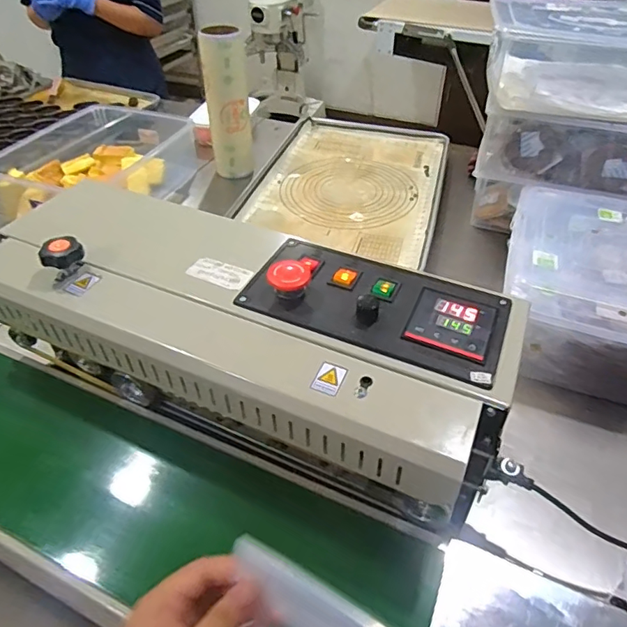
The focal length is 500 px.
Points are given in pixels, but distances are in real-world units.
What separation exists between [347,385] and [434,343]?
3.26 inches

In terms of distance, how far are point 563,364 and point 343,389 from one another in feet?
1.403

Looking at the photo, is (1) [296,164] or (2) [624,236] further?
(1) [296,164]

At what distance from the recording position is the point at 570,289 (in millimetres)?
677

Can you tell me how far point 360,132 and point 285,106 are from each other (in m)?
1.642

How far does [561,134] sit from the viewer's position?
0.857m

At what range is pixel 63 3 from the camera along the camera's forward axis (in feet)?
4.456

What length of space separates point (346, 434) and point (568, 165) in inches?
29.27

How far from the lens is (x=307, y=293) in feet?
1.531

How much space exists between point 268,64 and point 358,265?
2.499m

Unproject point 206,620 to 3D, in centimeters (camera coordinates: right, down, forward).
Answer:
(-5.9, 16.9, 30.0)

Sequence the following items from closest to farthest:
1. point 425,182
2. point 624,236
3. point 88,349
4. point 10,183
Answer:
point 88,349
point 624,236
point 10,183
point 425,182

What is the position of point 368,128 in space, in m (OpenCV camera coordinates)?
(0.152, -0.508, 1.321)

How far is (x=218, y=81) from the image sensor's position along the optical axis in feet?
3.258

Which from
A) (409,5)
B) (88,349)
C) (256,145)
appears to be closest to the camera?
(88,349)

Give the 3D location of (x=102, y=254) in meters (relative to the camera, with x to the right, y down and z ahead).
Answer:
(-0.212, -0.062, 0.510)

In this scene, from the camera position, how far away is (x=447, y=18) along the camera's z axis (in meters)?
2.087

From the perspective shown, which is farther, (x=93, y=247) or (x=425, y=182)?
(x=425, y=182)

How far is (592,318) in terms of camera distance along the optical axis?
25.70 inches

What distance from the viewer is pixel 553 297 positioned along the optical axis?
670 mm

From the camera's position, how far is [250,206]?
103.2 cm

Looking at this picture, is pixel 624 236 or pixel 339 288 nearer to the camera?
pixel 339 288

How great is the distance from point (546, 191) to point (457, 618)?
70.3cm
